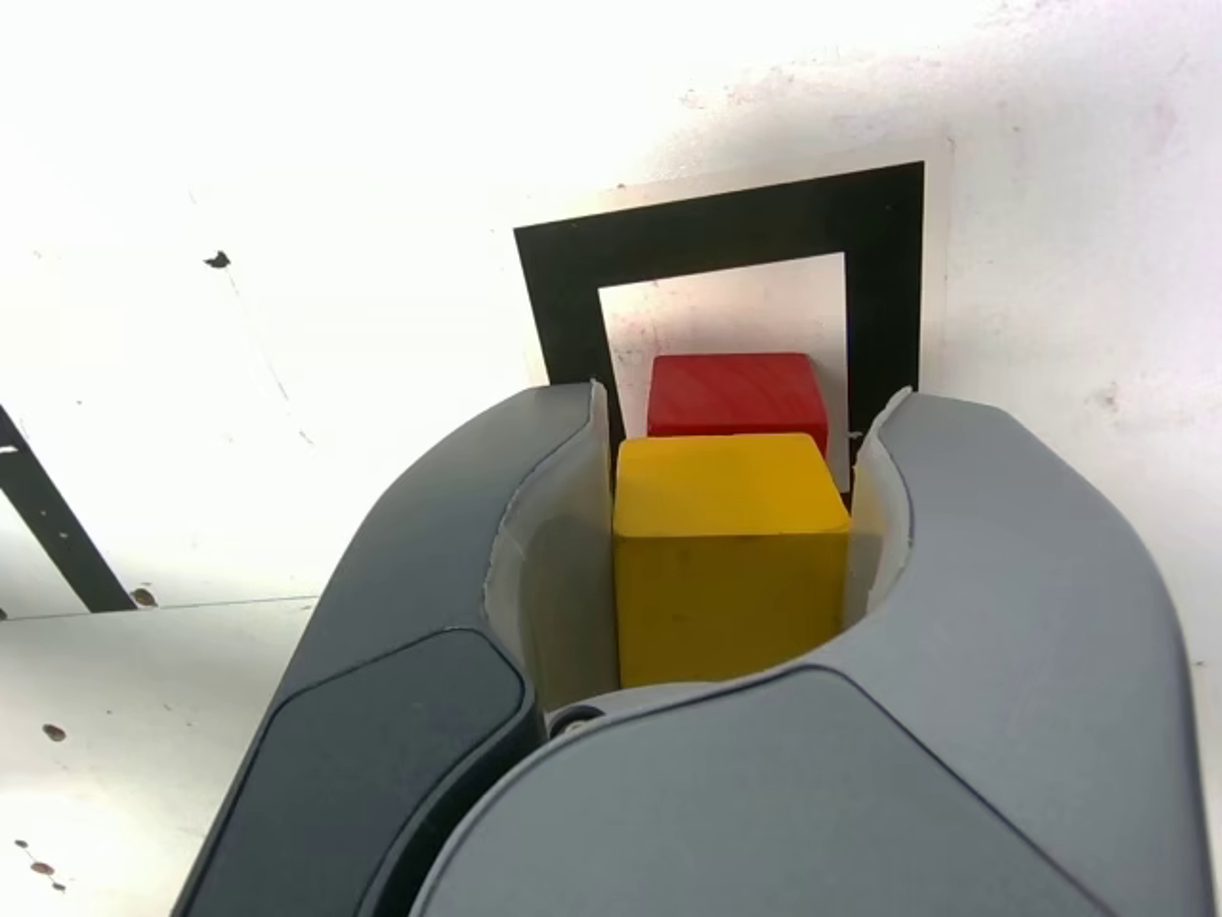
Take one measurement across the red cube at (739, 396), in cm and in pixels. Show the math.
Actual size ≈ 4.0 cm
Edges: (652, 386), (823, 406)
Apparent size = √((823 - 652)² + (406 - 386)²) = 172 px
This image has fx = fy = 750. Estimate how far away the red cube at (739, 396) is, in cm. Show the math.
Distance from the camera = focal length · actual size / apparent size = 750 · 4.0 / 172 = 17.4 cm
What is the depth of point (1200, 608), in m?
0.225
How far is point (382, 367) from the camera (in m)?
0.208
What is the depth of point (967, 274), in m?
0.181
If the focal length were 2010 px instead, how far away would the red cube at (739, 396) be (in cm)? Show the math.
Distance from the camera = focal length · actual size / apparent size = 2010 · 4.0 / 172 = 46.7 cm
